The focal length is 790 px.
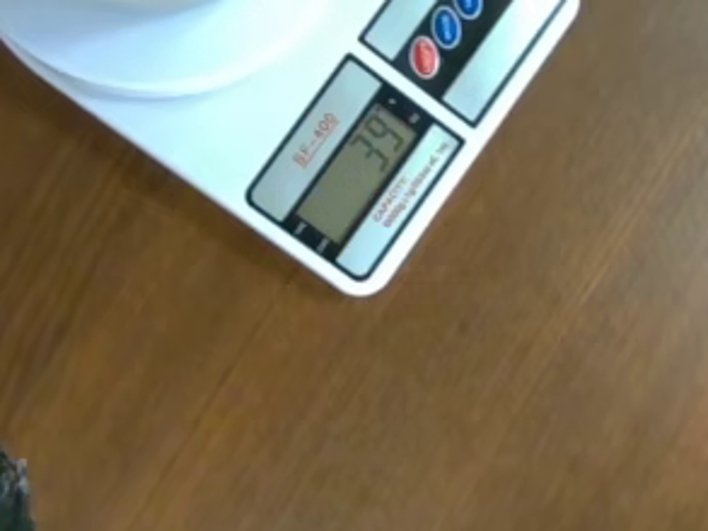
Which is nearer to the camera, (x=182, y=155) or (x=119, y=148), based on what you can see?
(x=182, y=155)

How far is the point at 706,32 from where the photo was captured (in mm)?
317

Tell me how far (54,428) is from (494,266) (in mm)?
184

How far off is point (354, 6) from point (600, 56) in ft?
0.346

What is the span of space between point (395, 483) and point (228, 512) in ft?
0.217

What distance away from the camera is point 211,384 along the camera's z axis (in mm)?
315

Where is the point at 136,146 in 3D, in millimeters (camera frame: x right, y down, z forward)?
(-86, -48, 317)

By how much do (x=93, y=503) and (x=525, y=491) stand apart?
0.170 metres

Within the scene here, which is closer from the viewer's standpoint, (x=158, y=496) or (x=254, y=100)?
(x=254, y=100)

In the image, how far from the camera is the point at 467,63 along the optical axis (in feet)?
0.983

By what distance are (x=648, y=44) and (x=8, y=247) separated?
0.893 ft

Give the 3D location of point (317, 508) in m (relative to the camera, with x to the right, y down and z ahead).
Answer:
(-0.014, 0.095, 0.314)

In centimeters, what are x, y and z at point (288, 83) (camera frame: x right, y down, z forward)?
(-2.4, -6.8, 29.3)

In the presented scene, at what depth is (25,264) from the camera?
0.317 m

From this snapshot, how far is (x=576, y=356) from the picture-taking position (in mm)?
315

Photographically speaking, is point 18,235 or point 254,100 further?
point 18,235

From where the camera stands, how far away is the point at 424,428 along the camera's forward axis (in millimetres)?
315

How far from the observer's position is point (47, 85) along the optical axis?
0.318 m

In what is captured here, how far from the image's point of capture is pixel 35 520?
1.032 ft

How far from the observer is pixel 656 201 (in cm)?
31.6

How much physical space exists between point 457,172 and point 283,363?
102mm
